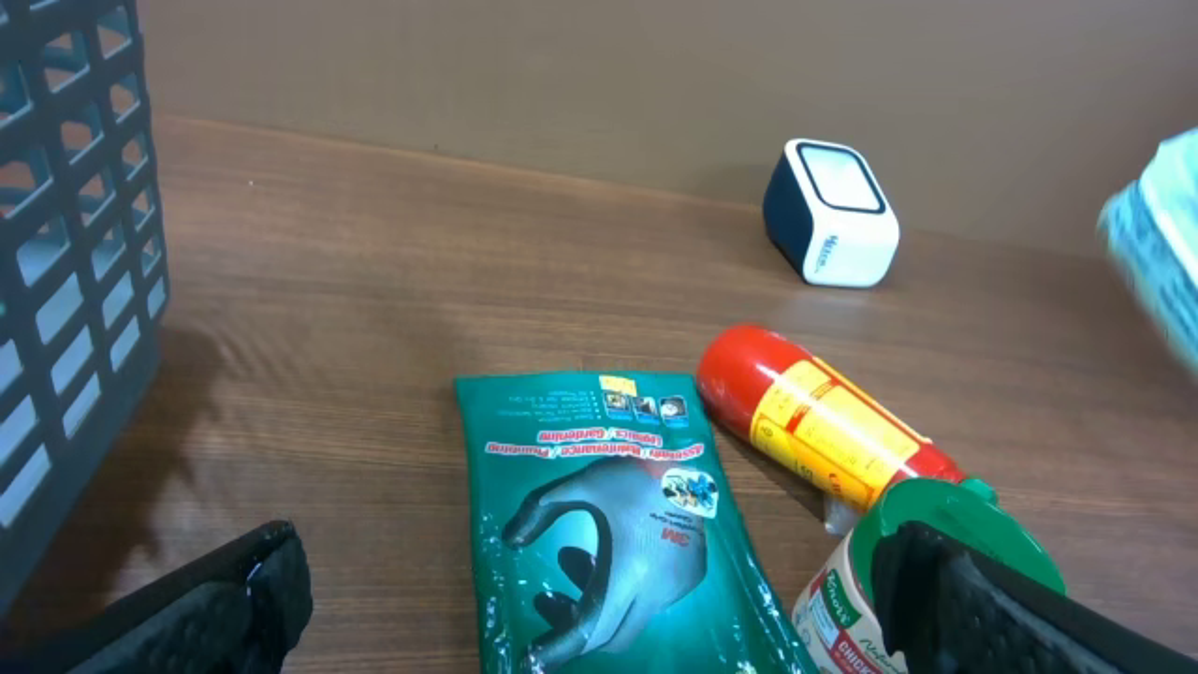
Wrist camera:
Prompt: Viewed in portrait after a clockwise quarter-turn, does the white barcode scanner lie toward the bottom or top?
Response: Bottom

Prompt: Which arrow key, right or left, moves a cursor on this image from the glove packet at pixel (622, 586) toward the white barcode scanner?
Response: Right

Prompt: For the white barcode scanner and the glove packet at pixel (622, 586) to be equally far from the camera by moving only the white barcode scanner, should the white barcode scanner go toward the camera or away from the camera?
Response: Toward the camera

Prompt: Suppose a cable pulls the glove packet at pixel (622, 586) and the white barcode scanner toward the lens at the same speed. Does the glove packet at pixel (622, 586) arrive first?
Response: Yes

